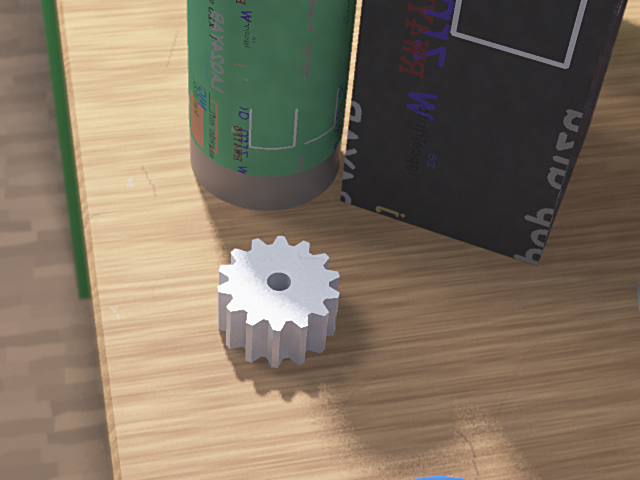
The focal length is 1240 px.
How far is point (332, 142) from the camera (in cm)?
37.6
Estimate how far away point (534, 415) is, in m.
0.338
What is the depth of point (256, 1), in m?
0.324
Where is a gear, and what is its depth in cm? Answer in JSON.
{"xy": [277, 301], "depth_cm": 33.7}
